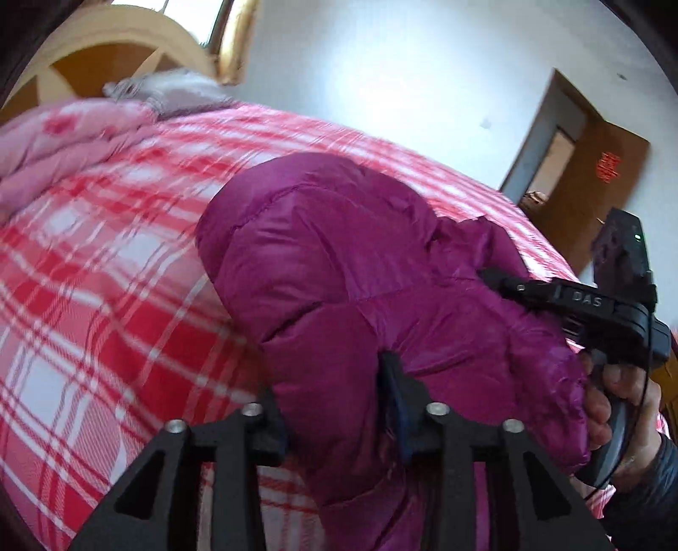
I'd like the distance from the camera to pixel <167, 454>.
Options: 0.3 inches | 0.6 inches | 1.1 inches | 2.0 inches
2.0 inches
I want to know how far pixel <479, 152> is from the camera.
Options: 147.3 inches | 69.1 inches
69.1 inches
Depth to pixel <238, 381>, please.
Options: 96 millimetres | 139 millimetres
139 millimetres
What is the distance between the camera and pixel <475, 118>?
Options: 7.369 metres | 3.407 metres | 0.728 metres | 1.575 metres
1.575 metres
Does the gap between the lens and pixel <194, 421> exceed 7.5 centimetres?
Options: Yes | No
Yes
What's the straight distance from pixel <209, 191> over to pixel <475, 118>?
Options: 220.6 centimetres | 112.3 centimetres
220.6 centimetres
